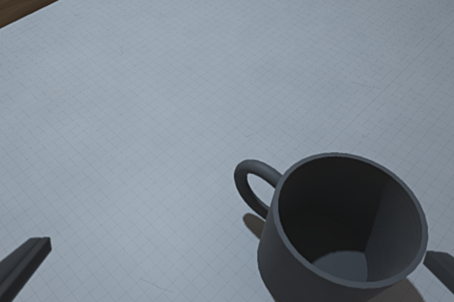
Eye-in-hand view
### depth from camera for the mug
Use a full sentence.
The mug appears at a camera distance of 10.5 in.

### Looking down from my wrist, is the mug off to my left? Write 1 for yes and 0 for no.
0

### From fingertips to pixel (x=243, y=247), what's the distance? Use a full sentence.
The gap from the gripper tips to pixel (x=243, y=247) is around 6.8 in.

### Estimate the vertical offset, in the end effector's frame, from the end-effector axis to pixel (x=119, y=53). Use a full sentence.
Seen from the wrist camera, pixel (x=119, y=53) sits off the gripper axis vertically, at 1.9 in up.

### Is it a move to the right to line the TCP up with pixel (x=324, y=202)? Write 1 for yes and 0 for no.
1

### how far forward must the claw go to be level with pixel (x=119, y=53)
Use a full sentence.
Moving straight along its axis, the tool tip reaches the level of pixel (x=119, y=53) after 13.2 in.

